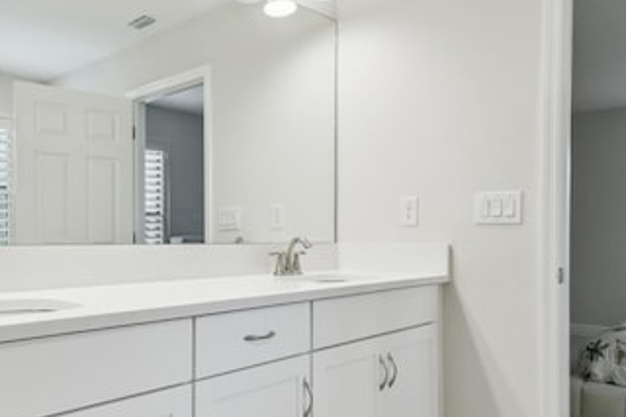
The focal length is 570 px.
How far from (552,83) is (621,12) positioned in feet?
6.20

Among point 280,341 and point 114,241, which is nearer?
point 280,341

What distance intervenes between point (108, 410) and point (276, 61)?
173 cm

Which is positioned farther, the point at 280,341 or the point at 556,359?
the point at 556,359

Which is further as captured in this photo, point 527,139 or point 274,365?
point 527,139

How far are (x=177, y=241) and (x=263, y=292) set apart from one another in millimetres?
630

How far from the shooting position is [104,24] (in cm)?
177

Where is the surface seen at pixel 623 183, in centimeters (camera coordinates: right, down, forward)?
(297, -22, 592)

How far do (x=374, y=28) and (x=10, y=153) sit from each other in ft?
5.27

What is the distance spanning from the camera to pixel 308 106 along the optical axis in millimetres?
2532

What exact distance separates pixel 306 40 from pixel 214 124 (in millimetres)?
662

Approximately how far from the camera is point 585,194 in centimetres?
611

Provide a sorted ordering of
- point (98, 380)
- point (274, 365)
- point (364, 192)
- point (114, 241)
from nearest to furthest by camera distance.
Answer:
1. point (98, 380)
2. point (274, 365)
3. point (114, 241)
4. point (364, 192)

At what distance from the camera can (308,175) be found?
2489 mm

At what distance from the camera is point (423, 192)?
2321mm

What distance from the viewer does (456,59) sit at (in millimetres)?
2277

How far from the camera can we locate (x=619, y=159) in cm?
594

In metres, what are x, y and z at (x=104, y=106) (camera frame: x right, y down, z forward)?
(-0.67, -0.32, 1.76)

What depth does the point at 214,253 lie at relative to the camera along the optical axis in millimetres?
2088

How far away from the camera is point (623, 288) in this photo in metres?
5.82

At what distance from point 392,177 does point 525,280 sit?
25.9 inches

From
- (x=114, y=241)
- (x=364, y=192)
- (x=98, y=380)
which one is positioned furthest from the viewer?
(x=364, y=192)

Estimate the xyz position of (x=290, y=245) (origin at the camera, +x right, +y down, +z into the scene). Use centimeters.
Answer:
(-10, 16, 228)
